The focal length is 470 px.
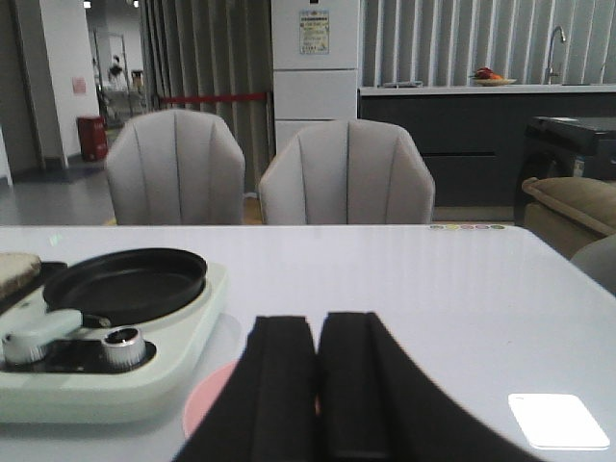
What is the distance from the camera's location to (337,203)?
137.7 centimetres

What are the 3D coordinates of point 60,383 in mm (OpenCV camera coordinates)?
(-188, 125, 366)

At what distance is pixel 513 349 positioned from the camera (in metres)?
0.50

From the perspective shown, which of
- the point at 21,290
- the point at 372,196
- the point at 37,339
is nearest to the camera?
the point at 37,339

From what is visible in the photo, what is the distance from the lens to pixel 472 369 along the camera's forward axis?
1.540ft

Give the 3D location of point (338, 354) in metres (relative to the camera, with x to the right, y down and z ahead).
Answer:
(0.007, 0.027, 0.096)

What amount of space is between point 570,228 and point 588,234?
94 millimetres

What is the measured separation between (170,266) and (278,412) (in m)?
0.52

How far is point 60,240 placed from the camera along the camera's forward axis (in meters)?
0.88

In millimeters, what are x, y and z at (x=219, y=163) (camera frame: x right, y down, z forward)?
(-316, -209, 1750)

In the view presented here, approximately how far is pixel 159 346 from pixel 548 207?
4.730 feet

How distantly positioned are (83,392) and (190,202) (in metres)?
1.50

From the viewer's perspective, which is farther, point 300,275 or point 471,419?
point 300,275

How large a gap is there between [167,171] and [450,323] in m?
1.45

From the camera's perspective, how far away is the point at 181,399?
42.9 cm

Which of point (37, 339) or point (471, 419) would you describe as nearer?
point (471, 419)

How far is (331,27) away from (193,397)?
308.0 cm

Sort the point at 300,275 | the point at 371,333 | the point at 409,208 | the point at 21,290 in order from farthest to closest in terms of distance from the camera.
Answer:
the point at 409,208
the point at 300,275
the point at 21,290
the point at 371,333

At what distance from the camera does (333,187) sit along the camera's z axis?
1.37m

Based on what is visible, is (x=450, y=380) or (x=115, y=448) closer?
(x=115, y=448)

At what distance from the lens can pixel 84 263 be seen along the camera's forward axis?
54.3cm

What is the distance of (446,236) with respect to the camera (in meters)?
0.85

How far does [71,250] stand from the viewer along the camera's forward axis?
32.56 inches
